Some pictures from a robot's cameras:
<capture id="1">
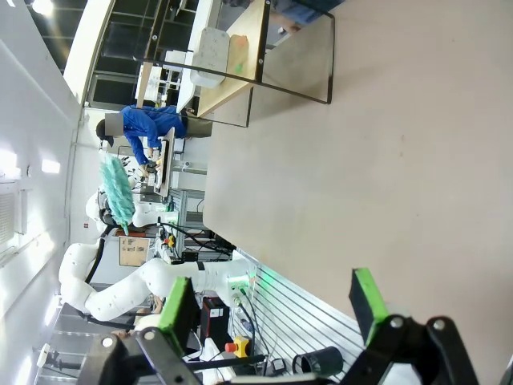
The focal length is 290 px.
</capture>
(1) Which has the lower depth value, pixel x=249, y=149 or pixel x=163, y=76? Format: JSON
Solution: {"result": "pixel x=249, y=149"}
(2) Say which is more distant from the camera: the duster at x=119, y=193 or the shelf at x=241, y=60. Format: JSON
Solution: {"result": "duster"}
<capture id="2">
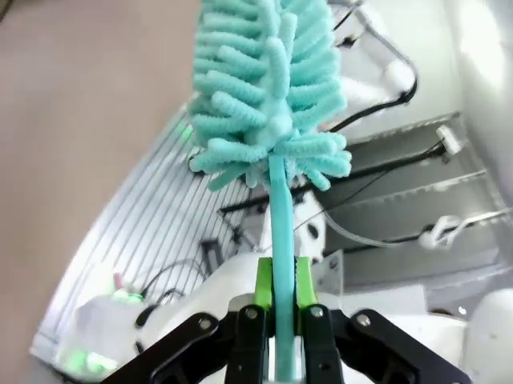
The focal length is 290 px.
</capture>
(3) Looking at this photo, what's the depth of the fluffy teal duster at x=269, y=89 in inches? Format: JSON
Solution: {"result_in": 4.9}
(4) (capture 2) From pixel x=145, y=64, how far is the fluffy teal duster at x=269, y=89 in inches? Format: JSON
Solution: {"result_in": 23.0}
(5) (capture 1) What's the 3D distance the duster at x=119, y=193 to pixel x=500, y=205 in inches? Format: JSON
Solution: {"result_in": 33.8}
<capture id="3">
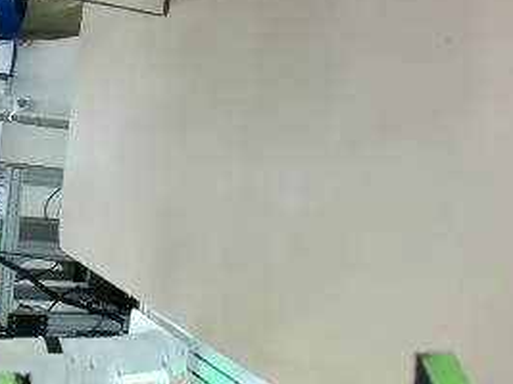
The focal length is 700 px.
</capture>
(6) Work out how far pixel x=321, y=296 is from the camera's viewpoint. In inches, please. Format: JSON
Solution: {"result_in": 21.8}
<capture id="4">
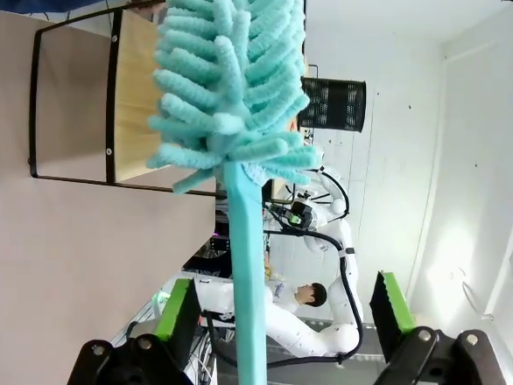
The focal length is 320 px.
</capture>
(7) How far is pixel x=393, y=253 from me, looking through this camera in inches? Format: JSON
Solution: {"result_in": 145.8}
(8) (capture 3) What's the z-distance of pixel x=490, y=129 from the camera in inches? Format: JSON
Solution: {"result_in": 16.4}
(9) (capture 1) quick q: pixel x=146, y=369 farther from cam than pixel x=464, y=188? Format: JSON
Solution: {"result": false}
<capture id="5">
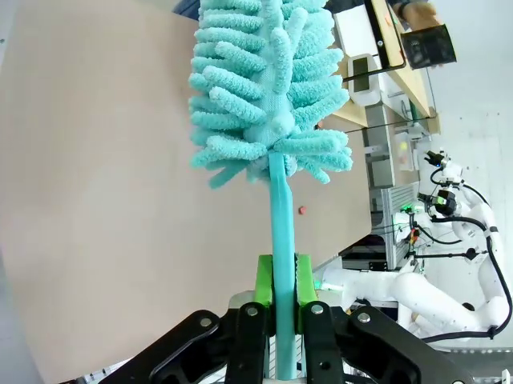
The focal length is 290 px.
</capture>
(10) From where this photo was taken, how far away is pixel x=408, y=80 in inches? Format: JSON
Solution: {"result_in": 17.2}
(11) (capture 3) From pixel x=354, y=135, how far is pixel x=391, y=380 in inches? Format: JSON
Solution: {"result_in": 7.5}
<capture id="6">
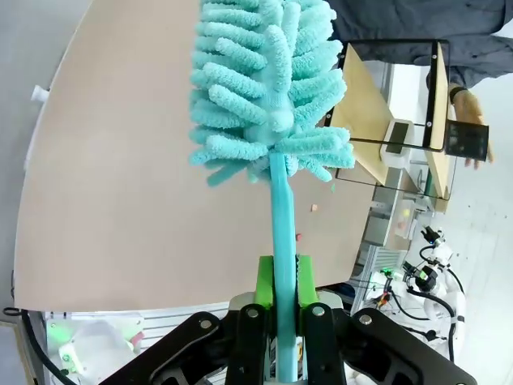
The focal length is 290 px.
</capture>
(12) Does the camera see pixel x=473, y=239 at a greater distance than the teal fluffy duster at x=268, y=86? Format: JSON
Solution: {"result": true}
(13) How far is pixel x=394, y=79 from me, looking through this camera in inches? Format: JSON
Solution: {"result_in": 50.3}
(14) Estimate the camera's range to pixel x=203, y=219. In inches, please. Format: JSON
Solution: {"result_in": 21.0}
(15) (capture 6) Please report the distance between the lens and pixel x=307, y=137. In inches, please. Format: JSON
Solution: {"result_in": 4.9}
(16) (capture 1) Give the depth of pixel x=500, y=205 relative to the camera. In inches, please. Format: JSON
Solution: {"result_in": 9.1}
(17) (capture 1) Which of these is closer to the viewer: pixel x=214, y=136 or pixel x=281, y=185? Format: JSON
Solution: {"result": "pixel x=281, y=185"}
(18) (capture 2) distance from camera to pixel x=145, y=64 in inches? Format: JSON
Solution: {"result_in": 23.0}
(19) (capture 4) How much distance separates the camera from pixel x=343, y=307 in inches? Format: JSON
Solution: {"result_in": 41.0}
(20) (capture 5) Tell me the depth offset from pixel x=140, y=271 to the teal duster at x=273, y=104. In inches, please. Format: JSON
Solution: {"result_in": -11.5}
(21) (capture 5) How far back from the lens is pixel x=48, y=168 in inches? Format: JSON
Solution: {"result_in": 12.4}
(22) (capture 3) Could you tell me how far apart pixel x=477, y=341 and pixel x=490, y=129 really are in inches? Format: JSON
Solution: {"result_in": 5.2}
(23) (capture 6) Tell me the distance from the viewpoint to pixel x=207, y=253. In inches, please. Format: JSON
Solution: {"result_in": 21.9}
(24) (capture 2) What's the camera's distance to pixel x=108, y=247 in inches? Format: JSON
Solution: {"result_in": 22.1}
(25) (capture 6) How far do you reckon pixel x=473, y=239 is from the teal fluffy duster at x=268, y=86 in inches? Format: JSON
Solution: {"result_in": 148.9}
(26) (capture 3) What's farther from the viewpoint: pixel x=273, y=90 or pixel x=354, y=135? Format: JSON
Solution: {"result": "pixel x=273, y=90"}
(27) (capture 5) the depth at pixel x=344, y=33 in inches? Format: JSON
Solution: {"result_in": 46.6}
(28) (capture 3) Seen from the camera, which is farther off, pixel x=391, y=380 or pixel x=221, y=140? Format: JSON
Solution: {"result": "pixel x=221, y=140"}
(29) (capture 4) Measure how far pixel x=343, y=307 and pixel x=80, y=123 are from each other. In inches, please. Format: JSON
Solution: {"result_in": 38.6}
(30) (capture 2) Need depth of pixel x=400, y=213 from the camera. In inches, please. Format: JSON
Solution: {"result_in": 123.2}
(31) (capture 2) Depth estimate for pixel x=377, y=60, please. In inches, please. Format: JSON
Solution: {"result_in": 33.1}
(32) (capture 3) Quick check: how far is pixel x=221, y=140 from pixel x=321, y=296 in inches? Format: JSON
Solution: {"result_in": 9.2}
